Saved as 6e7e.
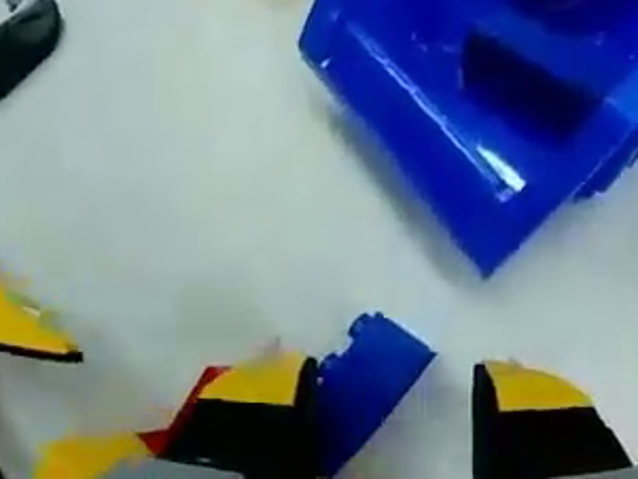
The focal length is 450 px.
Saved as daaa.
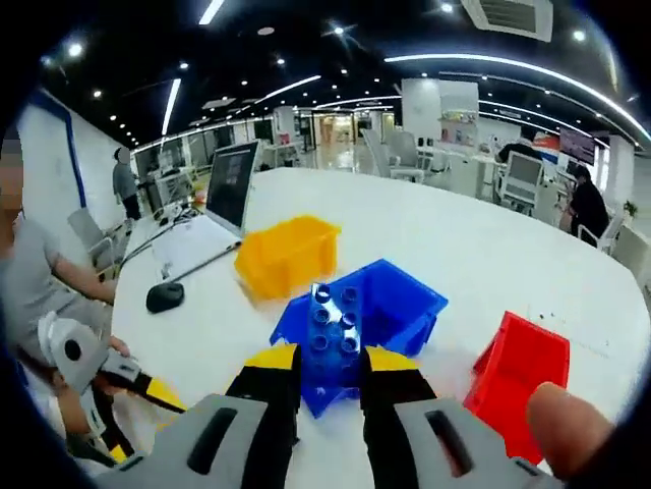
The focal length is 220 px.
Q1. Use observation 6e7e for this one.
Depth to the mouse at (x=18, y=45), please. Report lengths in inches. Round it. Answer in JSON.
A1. {"result_in": 10}

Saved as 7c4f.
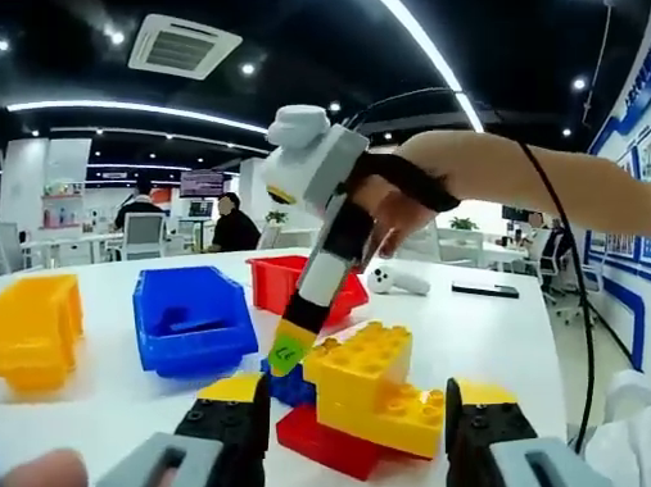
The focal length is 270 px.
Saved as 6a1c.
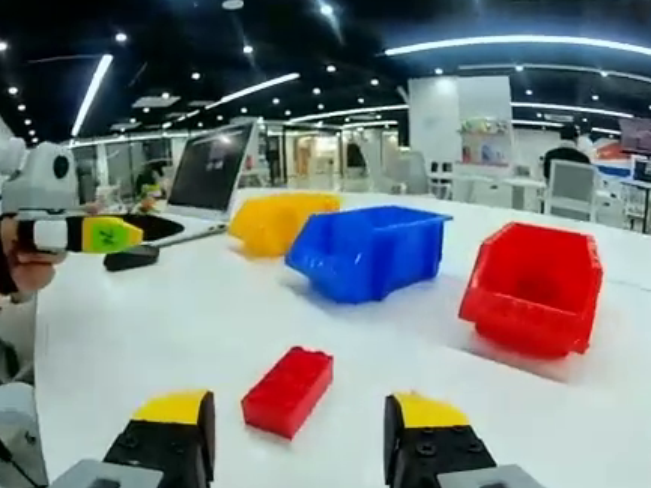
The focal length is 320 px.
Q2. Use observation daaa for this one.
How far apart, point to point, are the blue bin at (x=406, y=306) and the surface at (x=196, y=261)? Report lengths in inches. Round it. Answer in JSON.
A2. {"result_in": 18}

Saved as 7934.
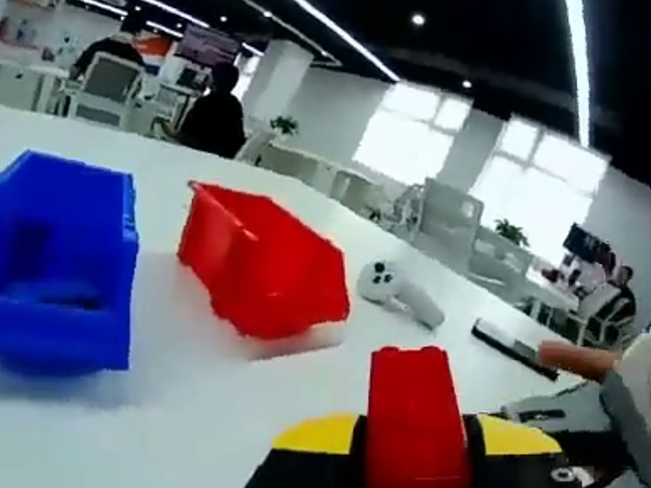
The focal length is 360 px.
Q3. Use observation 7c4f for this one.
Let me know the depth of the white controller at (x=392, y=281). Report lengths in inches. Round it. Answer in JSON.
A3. {"result_in": 21}

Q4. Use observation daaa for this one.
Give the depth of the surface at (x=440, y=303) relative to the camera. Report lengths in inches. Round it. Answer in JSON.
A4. {"result_in": 8}

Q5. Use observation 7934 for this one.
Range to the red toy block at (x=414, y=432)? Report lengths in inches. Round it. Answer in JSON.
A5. {"result_in": 4}

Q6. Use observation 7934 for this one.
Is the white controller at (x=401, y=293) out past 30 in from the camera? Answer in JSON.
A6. {"result": false}

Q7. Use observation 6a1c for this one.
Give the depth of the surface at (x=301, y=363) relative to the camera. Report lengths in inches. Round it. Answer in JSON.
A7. {"result_in": 7}

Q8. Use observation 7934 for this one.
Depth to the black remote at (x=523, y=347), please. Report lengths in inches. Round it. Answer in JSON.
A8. {"result_in": 20}

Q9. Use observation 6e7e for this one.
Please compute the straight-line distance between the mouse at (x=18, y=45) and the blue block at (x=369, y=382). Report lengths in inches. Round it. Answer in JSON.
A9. {"result_in": 13}

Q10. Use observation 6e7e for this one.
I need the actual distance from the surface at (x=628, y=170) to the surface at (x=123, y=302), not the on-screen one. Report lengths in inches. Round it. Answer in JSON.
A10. {"result_in": 9}

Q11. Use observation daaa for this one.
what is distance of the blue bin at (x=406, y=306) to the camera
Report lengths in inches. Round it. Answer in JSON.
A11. {"result_in": 10}

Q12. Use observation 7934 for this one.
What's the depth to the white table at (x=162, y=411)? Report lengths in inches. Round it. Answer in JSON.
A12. {"result_in": 7}

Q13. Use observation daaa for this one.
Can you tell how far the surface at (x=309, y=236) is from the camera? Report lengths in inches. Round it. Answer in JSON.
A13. {"result_in": 17}

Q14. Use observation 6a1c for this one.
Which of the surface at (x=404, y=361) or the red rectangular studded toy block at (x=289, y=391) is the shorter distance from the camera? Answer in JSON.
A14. {"result": "red rectangular studded toy block at (x=289, y=391)"}

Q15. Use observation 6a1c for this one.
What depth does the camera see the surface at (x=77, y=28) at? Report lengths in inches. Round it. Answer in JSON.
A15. {"result_in": 78}

